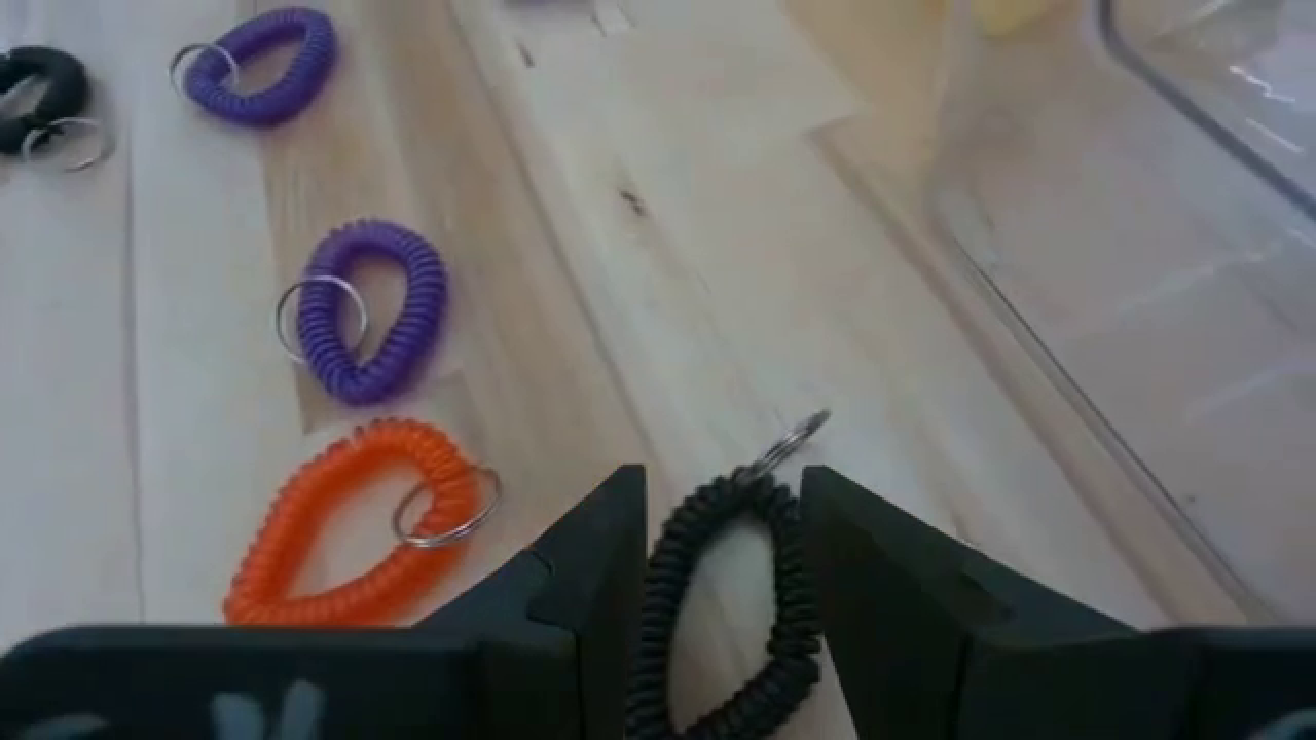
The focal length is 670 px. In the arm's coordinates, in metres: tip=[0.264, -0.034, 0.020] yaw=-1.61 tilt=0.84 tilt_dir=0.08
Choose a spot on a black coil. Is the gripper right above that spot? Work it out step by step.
Black coil: pixel (761, 706)
Where the gripper would land: (732, 536)
Gap right in the picture ≈ 0.004 m
Gap up in the picture ≈ -0.032 m
Picture right, in the arm's axes = (cos(yaw), sin(yaw)) = (cos(-1.61), sin(-1.61)) = (-0.039, -0.999)
Picture up, in the arm's axes = (-sin(yaw), cos(yaw)) = (0.999, -0.039)
Move = gap right · picture right + gap up · picture up = 0.004 · (-0.039, -0.999) + (-0.032) · (0.999, -0.039) = (-0.032, -0.003) m
New position = tip + move = (0.264, -0.034) + (-0.032, -0.003) = (0.232, -0.037) m
Length of the move = √((-0.032)² + (-0.003)²) = 0.032 m
Lined up (within 0.02 m)? 0.032 ≥ 0.02, so no
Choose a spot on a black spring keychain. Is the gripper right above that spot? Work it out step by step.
Black spring keychain: pixel (44, 62)
Where the gripper would land: (732, 536)
Gap right in the picture ≈ -0.243 m
Gap up in the picture ≈ 0.178 m
Picture right, in the arm's axes = (cos(yaw), sin(yaw)) = (cos(-1.61), sin(-1.61)) = (-0.039, -0.999)
Picture up, in the arm's axes = (-sin(yaw), cos(yaw)) = (0.999, -0.039)
Move = gap right · picture right + gap up · picture up = -0.243 · (-0.039, -0.999) + 0.178 · (0.999, -0.039) = (0.187, 0.236) m
New position = tip + move = (0.264, -0.034) + (0.187, 0.236) = (0.451, 0.202) m
Length of the move = √(0.187² + 0.236²) = 0.301 m
Lined up (within 0.02 m)? 0.301 ≥ 0.02, so no
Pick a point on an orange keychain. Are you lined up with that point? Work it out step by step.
Orange keychain: pixel (385, 442)
Where the gripper would land: (732, 536)
Gap right in the picture ≈ -0.079 m
Gap up in the picture ≈ 0.023 m
Picture right, in the arm's axes = (cos(yaw), sin(yaw)) = (cos(-1.61), sin(-1.61)) = (-0.039, -0.999)
Picture up, in the arm's axes = (-sin(yaw), cos(yaw)) = (0.999, -0.039)
Move = gap right · picture right + gap up · picture up = -0.079 · (-0.039, -0.999) + 0.023 · (0.999, -0.039) = (0.026, 0.078) m
New position = tip + move = (0.264, -0.034) + (0.026, 0.078) = (0.290, 0.044) m
Length of the move = √(0.026² + 0.078²) = 0.082 m
Lined up (within 0.02 m)? 0.082 ≥ 0.02, so no
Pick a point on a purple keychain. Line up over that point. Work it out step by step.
Purple keychain: pixel (268, 33)
Where the gripper would land: (732, 536)
Gap right in the picture ≈ -0.156 m
Gap up in the picture ≈ 0.180 m
Picture right, in the arm's axes = (cos(yaw), sin(yaw)) = (cos(-1.61), sin(-1.61)) = (-0.039, -0.999)
Picture up, in the arm's axes = (-sin(yaw), cos(yaw)) = (0.999, -0.039)
Move = gap right · picture right + gap up · picture up = -0.156 · (-0.039, -0.999) + 0.180 · (0.999, -0.039) = (0.186, 0.149) m
New position = tip + move = (0.264, -0.034) + (0.186, 0.149) = (0.450, 0.115) m
Length of the move = √(0.186² + 0.149²) = 0.238 m
Lined up before moving (within 0.02 m)? 0.238 ≥ 0.02, so no
